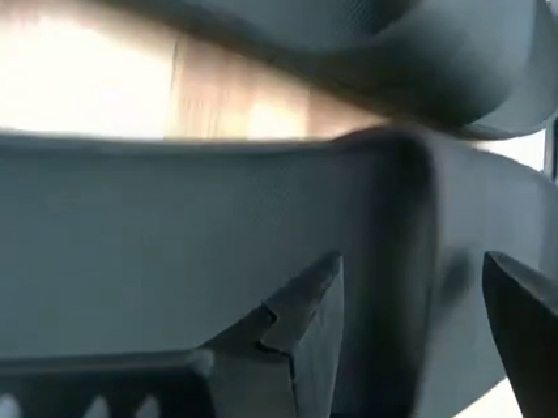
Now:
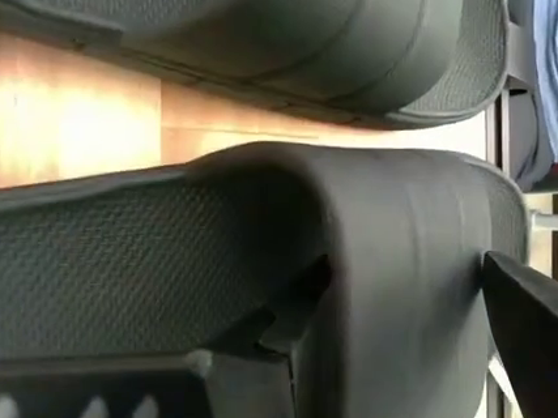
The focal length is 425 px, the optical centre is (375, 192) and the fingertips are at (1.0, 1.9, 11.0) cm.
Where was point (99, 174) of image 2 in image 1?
[271, 141]
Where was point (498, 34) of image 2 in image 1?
[557, 69]
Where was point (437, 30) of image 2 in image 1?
[509, 59]
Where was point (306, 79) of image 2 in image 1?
[418, 90]
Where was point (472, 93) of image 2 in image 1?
[535, 115]
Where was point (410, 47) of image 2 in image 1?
[490, 71]
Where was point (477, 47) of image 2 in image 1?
[541, 79]
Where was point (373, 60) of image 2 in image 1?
[464, 80]
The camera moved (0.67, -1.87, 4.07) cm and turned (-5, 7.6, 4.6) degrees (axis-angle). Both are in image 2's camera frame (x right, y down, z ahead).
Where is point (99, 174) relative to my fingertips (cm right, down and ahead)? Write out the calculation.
In image 1: (271, 141)
Lens distortion: small
With the camera's turn undone = (271, 141) rotated by (5, -7.6, -4.6) degrees = (201, 111)
Disparity in x = 201 - 99 = 102 px
Pixels from centre = 201 - 375 = -174 px
Depth = (focal length × move right - pixels from centre × move ahead) / disparity = (425 × 0.67 - (-174) × 4.07) / 102 = (284.75 - (-708.18)) / 102 = 992.93 / 102 = 9.7 cm
Right of the camera = (x - centre x) × depth / focal length = (99 - 375) × 9.7 / 425 = -6.3 cm
Down from the camera = (y - centre y) × depth / focal length = (174 - 192) × 9.7 / 425 = -0.4 cm
Offset = (right, down, depth) - fingertips = (-6.3, -0.4, 9.7) - (1.0, 1.9, 11.0) = (-7.3, -2.3, -1.3) cm
If I closed now, would that point be between the fingertips? no
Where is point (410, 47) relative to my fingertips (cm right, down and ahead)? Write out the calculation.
In image 1: (490, 71)
Lens distortion: small, but the point shifts too little to triangulate reliably
Estimated depth ≈ 10.8 cm
Right of the camera = (x - centre x) × depth / focal length = (410 - 375) × 10.8 / 425 = 0.9 cm
Down from the camera = (y - centre y) × depth / focal length = (47 - 192) × 10.8 / 425 = -3.7 cm
Offset = (right, down, depth) - fingertips = (0.9, -3.7, 10.8) - (1.0, 1.9, 11.0) = (-0.1, -5.6, -0.2) cm
If I closed now, would that point be between the fingertips? no
